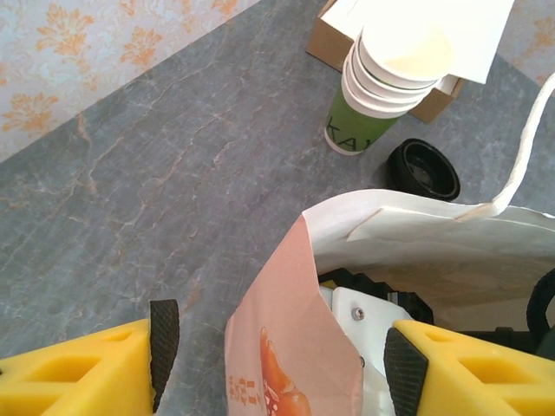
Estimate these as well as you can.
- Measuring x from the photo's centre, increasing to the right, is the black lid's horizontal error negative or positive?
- positive
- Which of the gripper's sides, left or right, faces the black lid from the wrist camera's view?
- right
